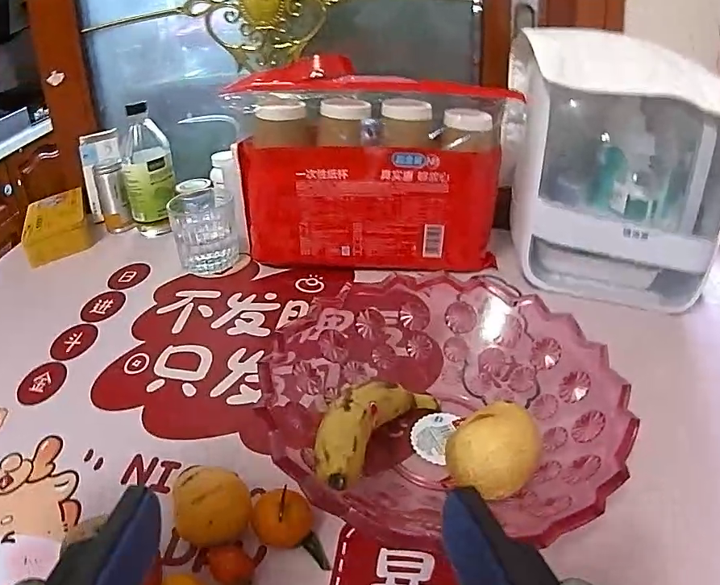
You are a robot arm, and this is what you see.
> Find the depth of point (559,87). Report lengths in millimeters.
It's 428 mm away.
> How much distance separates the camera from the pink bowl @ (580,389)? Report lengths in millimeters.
Roughly 363 mm.
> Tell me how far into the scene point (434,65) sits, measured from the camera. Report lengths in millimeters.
The depth is 632 mm.
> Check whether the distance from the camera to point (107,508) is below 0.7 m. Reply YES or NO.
YES
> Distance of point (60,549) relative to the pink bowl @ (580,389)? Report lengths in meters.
That's roughly 0.410 m.
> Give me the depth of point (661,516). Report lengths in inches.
About 12.2 in.
